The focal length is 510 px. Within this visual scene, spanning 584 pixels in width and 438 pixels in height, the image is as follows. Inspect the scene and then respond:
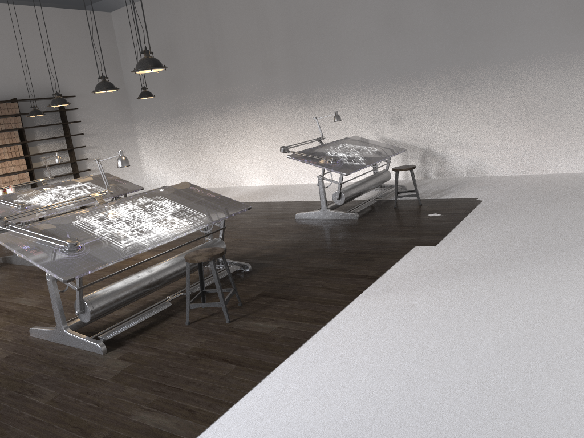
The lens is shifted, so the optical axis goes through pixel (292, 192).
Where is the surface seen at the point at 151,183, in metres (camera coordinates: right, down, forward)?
(-3.50, -0.22, 12.58)

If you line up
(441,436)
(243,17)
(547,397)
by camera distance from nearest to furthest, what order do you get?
(441,436), (547,397), (243,17)

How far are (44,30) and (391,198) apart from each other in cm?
818

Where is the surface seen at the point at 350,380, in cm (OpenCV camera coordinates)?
(33, 106, 284)

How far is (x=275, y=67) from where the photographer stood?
32.2 ft

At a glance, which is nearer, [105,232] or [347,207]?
[105,232]

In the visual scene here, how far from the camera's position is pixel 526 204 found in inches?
238

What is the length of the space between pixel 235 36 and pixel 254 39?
46 centimetres

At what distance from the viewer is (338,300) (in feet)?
13.0

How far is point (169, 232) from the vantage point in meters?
4.27

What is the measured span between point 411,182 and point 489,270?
4499mm

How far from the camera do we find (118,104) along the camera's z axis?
12.1 m

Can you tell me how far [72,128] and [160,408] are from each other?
9604 millimetres

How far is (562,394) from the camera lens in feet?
8.01

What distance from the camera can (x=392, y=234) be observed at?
5.59m

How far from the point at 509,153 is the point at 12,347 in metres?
7.01

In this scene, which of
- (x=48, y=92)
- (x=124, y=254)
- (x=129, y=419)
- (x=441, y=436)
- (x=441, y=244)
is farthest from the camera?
(x=48, y=92)

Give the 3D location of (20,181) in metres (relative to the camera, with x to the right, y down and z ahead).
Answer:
(-5.32, -0.23, 9.92)

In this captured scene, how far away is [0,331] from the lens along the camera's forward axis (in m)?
4.39

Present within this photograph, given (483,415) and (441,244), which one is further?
(441,244)

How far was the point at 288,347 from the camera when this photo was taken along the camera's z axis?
333 cm

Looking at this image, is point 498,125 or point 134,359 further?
point 498,125

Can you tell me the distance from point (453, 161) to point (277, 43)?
4.00m
